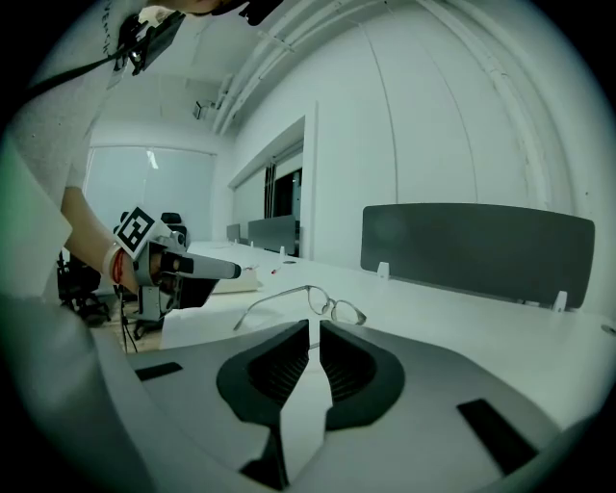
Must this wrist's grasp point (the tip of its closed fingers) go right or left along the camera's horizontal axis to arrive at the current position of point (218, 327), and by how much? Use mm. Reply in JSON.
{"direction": "left", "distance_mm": 148}

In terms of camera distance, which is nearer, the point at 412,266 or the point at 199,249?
the point at 412,266

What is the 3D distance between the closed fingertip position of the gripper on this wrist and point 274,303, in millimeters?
223

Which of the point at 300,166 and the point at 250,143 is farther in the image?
the point at 250,143

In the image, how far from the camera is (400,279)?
0.454m

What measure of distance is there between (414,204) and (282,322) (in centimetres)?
48.5

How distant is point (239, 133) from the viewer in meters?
2.189

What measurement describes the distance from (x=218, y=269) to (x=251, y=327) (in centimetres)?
11.3

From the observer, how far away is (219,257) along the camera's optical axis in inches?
31.23

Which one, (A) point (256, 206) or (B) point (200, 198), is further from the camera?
(B) point (200, 198)

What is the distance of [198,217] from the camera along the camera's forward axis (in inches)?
86.55

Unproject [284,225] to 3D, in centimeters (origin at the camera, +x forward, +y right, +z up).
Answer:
(93.5, -16.9, 14.8)

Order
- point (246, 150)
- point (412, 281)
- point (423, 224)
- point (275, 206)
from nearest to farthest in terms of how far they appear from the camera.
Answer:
point (423, 224)
point (412, 281)
point (275, 206)
point (246, 150)

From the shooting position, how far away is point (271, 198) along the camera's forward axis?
1.614m

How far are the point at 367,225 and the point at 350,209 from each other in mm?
221

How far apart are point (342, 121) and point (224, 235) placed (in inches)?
104.35

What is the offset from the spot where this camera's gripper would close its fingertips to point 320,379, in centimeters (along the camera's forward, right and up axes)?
(2.2, 1.9, -9.2)

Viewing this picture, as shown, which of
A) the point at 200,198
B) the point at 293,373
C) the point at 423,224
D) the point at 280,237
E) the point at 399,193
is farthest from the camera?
the point at 200,198

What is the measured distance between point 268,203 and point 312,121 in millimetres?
1050

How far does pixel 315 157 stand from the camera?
0.838 m

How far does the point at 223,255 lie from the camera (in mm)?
872

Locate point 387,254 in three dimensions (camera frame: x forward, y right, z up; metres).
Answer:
(0.468, 0.266, -0.022)

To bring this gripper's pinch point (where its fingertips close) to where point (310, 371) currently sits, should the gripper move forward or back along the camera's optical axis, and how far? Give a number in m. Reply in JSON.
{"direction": "forward", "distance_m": 0.034}

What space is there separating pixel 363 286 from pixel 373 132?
71.6cm

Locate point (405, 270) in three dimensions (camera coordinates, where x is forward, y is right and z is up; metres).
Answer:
(0.425, 0.312, -0.071)

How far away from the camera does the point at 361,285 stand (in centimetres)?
42.8

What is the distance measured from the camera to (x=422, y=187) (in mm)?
463
